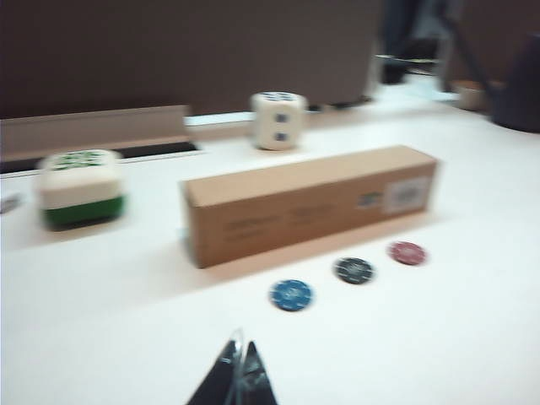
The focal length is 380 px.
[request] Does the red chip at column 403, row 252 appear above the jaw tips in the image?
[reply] Yes.
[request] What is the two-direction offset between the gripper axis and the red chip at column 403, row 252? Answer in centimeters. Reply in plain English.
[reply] The in-plane displacement from the gripper axis to the red chip at column 403, row 252 amounts to 13.8 cm right and 15.7 cm down.
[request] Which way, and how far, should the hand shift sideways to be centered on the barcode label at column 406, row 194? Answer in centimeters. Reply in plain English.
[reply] Lining my fingers up with the barcode label at column 406, row 194 takes a sideways move of 15.6 cm right.
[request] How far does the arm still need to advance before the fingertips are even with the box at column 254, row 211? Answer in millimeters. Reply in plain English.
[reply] The fingertips would draw level with the box at column 254, row 211 after a forward move of 251 mm.
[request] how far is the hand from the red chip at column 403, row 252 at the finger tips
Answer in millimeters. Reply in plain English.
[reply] Straight-line range from the fingertips to the red chip at column 403, row 252: 333 mm.
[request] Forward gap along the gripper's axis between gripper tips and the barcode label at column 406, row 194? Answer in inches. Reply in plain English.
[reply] Depth-wise, along the approach, the barcode label at column 406, row 194 lies in front of the fingers by 13.1 in.
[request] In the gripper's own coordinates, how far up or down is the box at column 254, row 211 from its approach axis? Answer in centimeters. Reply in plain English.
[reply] The gripper's vertical error to the box at column 254, row 211, expressed in its own frame, is 10.4 cm down.
